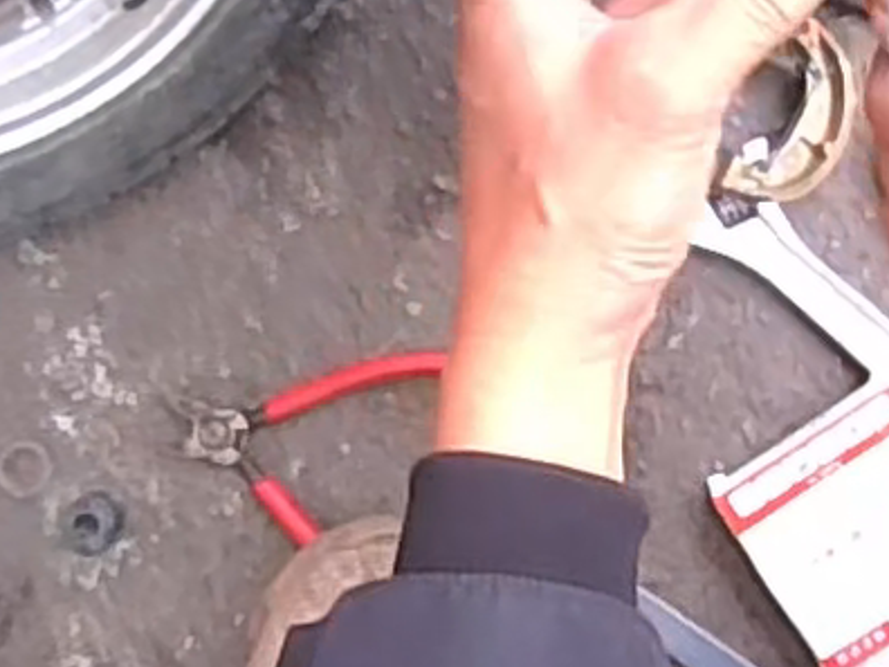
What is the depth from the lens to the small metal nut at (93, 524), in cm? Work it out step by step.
Opposite edges: (93, 491), (93, 556)
Actual size parallel to the image plane ≈ 2.7 cm
Apparent size = 556 − 491 = 65 px
Focal length ≈ 1390 px
Distance from the camera = focal length × actual size / apparent size = 1390 × 2.7 / 65 = 57.7 cm
